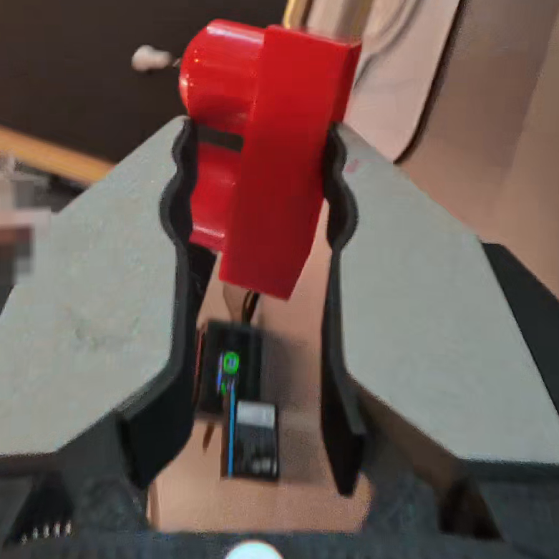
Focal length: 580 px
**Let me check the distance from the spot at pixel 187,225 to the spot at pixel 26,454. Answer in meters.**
About 0.056 m apart.

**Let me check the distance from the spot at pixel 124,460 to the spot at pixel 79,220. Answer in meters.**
About 0.042 m apart.

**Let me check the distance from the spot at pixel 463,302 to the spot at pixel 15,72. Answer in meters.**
About 0.293 m apart.

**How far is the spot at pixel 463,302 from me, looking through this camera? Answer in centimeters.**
I'd estimate 8.5 cm.

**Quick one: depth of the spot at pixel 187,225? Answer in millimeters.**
Maybe 113 mm.

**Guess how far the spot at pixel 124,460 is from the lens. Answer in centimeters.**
7.3 cm from the camera.

